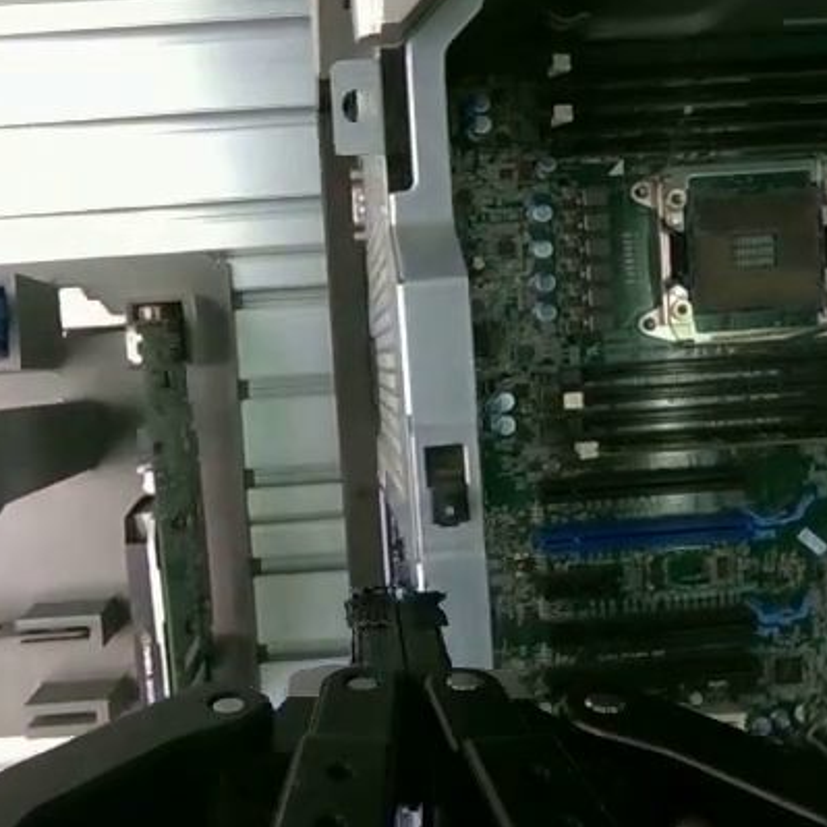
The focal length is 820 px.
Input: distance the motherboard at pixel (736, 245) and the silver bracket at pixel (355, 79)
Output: 21.3 centimeters
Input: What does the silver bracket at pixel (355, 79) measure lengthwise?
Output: 2.4 centimeters
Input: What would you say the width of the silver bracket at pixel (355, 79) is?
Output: 1.3 centimeters
